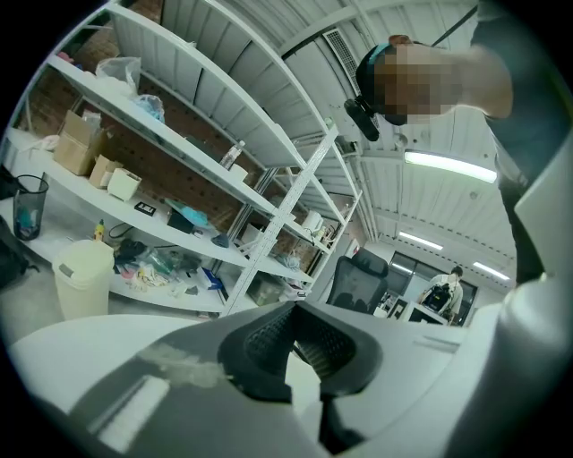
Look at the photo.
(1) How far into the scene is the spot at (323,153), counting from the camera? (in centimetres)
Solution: 102.0 cm
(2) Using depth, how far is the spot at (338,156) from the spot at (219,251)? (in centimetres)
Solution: 129.5 cm
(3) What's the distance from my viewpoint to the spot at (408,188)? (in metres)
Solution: 2.009 m
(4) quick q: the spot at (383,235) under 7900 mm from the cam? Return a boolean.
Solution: true
